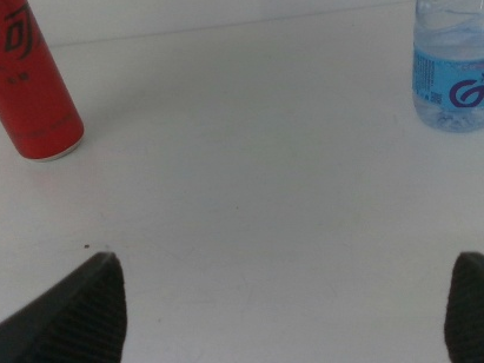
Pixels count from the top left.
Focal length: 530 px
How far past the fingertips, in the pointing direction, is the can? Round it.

In the gripper's forward direction, the gap from the tips to the can measures 28 centimeters.

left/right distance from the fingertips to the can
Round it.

I need to move sideways to line up with the can, and the move is 19 centimeters to the left.

